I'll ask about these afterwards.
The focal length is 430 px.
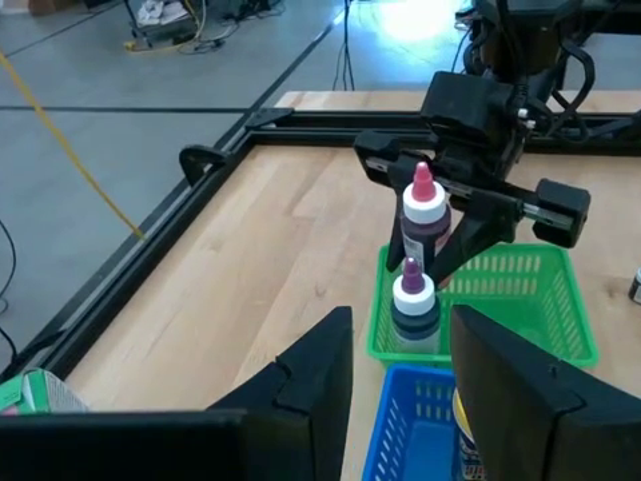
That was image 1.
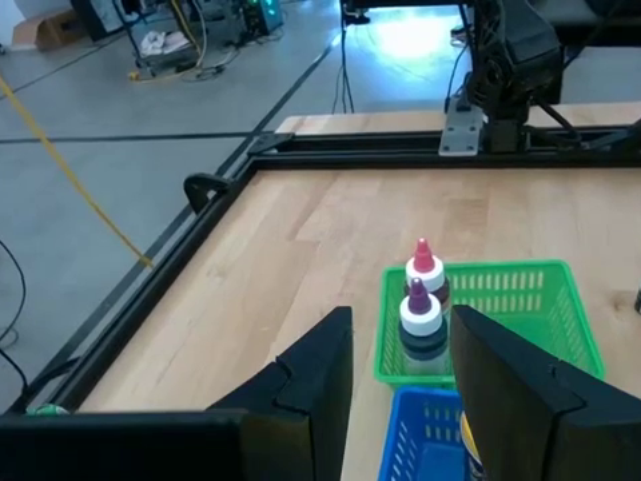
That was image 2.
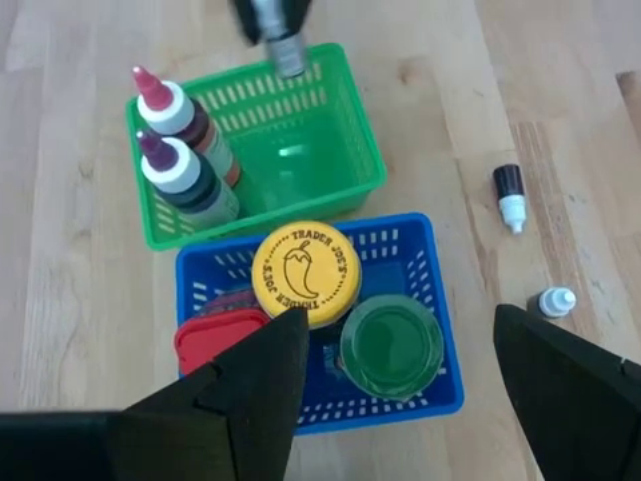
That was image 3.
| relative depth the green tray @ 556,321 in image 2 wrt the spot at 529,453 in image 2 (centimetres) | 27 |
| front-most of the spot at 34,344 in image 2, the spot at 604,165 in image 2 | spot at 604,165 in image 2 |
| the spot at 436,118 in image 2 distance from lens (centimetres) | 65 |
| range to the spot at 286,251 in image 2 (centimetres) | 51 |
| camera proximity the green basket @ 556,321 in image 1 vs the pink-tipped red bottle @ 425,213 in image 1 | pink-tipped red bottle |
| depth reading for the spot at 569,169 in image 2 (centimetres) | 51 |
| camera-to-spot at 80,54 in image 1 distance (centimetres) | 434 |
